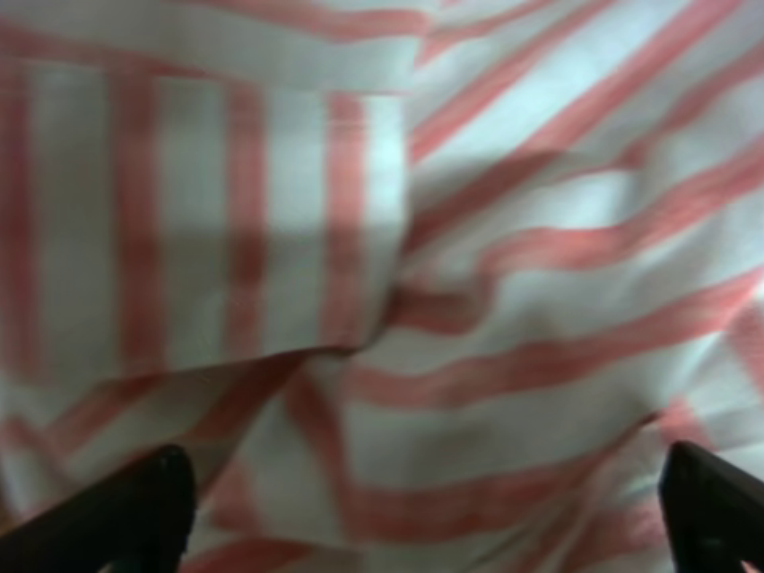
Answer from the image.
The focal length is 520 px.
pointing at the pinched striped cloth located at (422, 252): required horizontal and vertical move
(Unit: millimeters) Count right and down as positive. 2, -27
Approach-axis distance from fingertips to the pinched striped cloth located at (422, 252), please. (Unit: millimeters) 40
